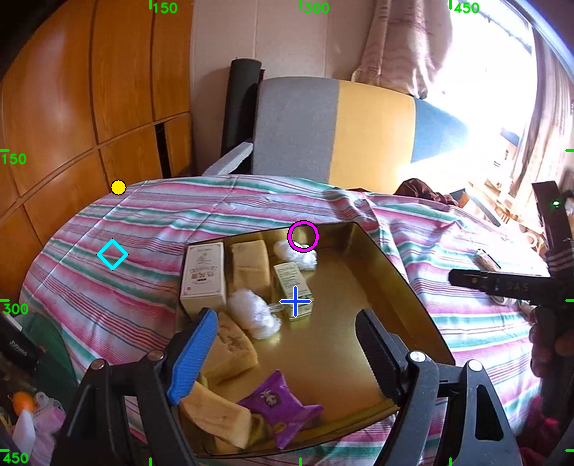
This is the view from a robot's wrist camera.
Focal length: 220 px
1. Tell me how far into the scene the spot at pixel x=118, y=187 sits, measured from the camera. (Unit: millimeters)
714
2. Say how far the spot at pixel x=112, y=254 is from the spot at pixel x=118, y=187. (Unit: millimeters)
589
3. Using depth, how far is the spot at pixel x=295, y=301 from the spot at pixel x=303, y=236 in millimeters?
126
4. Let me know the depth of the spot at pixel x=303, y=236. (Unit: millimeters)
351
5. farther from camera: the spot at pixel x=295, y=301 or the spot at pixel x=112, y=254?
spot at pixel x=112, y=254
